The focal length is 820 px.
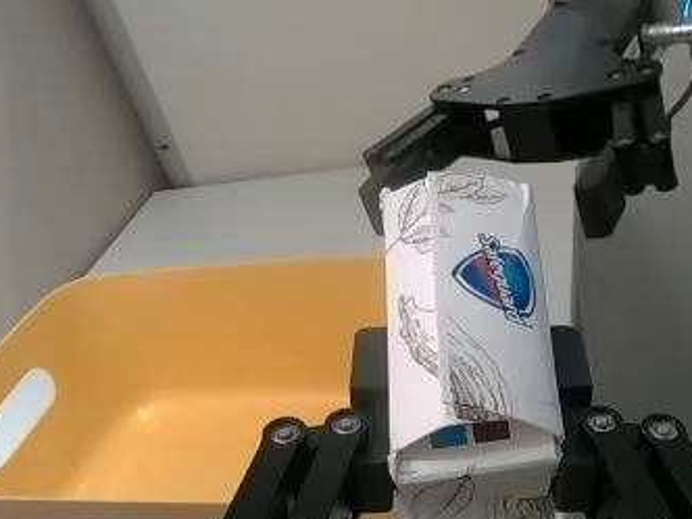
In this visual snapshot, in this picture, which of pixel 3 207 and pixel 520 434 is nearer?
pixel 520 434

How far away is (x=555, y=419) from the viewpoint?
0.477ft

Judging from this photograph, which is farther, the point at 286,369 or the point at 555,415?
the point at 286,369

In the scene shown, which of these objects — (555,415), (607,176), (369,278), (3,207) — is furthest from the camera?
(3,207)

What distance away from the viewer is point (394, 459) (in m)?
0.149

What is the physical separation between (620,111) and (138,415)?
42.6 centimetres

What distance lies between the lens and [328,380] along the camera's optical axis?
0.548 m

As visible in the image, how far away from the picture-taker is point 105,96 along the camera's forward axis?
2.927ft

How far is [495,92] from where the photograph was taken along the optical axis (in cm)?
29.5

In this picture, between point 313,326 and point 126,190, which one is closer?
point 313,326

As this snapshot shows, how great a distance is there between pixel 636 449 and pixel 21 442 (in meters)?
0.447

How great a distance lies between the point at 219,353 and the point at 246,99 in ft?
1.253

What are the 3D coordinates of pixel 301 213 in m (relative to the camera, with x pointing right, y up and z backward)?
(-0.043, 0.046, -0.828)

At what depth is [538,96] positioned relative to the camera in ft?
0.927

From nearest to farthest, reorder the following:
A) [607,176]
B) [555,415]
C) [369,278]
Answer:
[555,415] < [607,176] < [369,278]

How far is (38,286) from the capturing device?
76.4 centimetres

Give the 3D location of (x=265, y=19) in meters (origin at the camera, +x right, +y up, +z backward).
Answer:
(-0.075, 0.231, -0.805)

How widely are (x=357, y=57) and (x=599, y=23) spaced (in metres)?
0.508

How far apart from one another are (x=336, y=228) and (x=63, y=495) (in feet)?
1.165

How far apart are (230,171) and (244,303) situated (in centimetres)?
41.7

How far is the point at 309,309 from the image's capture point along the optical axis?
51.4cm

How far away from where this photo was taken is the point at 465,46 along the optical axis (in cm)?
77.0

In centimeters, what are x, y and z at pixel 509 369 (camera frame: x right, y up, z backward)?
(3.0, -2.0, -14.8)
